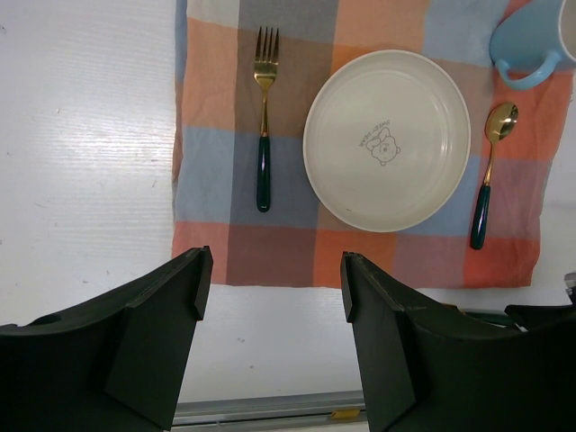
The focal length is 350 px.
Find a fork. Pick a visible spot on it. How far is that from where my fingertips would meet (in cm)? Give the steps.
Where the fingertips would meet: at (273, 258), depth ≈ 14.9 cm
Fork: at (266, 49), depth ≈ 36.0 cm
Forward = object depth − fingertip depth = 36.0 − 14.9 = 21.1 cm
Right of the fingertips ≈ -1.6 cm
Down from the fingertips ≈ -19.1 cm
Distance = √(forward² + right² + down²) = √(21.1² + (-1.6)² + (-19.1)²) = 28.5 cm
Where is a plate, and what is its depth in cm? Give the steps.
Pixel: (387, 130)
Edges: (387, 50), (387, 231)
Span in the image = 231 − 50 = 181 px
Real span ≈ 19.8 cm
Distance from the camera = focal length × real span / span in the image = 350 × 19.8 / 181 = 38.3 cm
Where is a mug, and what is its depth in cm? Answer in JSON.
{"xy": [535, 40], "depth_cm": 34.7}
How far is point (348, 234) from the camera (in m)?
0.427
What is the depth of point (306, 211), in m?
0.412
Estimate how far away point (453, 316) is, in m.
0.081
